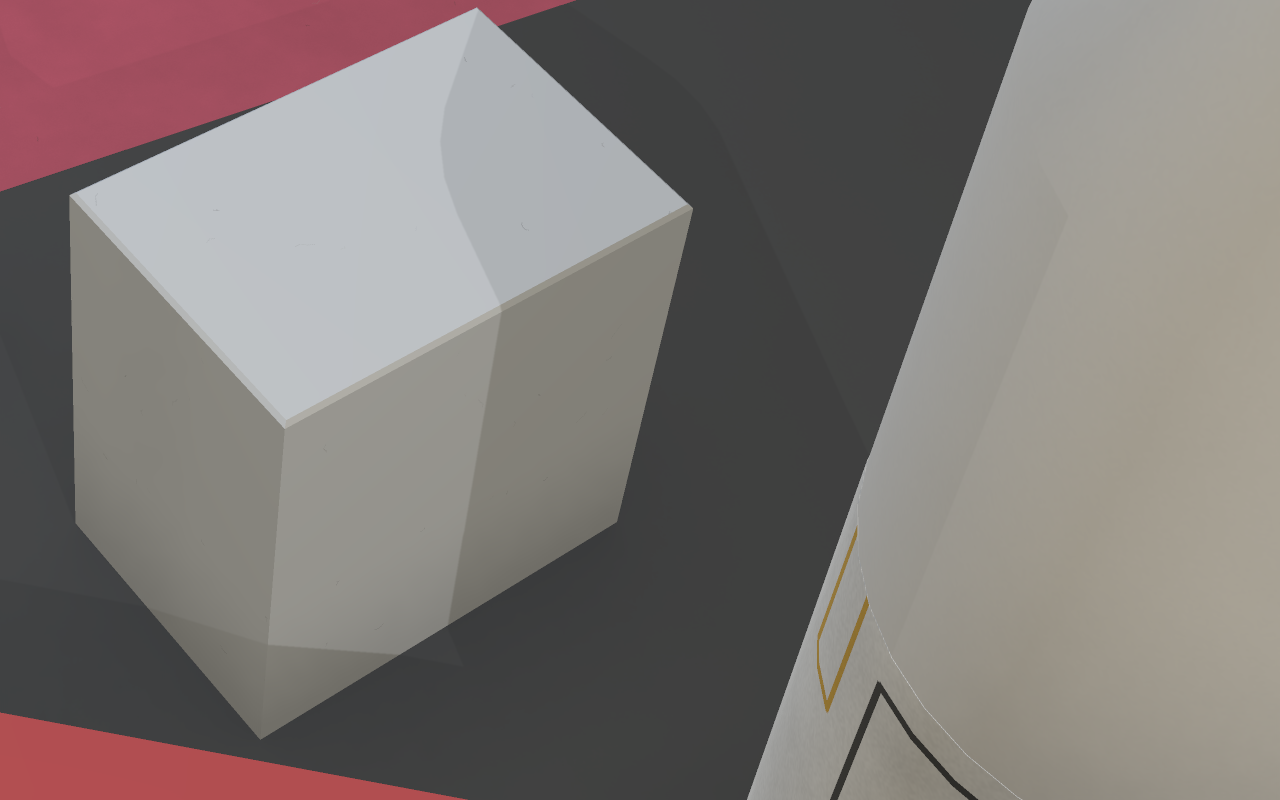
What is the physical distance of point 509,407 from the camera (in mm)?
453

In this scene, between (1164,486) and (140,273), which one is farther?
(140,273)

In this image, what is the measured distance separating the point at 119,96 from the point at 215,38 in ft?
0.248

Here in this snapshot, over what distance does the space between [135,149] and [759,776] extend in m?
0.245

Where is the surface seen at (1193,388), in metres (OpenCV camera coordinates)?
(0.053, -0.001, 0.252)

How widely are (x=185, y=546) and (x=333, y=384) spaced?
64mm

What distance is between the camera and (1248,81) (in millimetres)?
244

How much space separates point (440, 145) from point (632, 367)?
0.186 ft

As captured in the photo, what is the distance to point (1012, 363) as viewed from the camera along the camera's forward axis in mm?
274

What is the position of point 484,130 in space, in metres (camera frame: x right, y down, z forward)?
(-0.027, -0.046, 0.453)

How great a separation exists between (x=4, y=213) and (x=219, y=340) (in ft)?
0.493

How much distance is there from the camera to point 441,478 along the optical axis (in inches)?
17.86

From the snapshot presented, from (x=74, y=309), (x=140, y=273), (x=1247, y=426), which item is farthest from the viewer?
(x=74, y=309)

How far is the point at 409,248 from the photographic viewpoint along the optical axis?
433 millimetres

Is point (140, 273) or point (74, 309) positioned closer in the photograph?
point (140, 273)

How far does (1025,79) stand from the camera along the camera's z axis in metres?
0.268

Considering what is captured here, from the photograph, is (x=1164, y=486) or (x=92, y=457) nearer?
(x=1164, y=486)

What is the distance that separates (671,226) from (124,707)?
0.133 m

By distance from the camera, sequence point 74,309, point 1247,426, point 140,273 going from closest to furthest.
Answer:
point 1247,426 < point 140,273 < point 74,309

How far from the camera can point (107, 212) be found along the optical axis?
0.428 metres

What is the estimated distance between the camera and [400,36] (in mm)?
1588

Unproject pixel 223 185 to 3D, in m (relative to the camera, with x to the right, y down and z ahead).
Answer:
(-0.069, -0.036, 0.435)

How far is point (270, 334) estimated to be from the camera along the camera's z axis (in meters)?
0.417
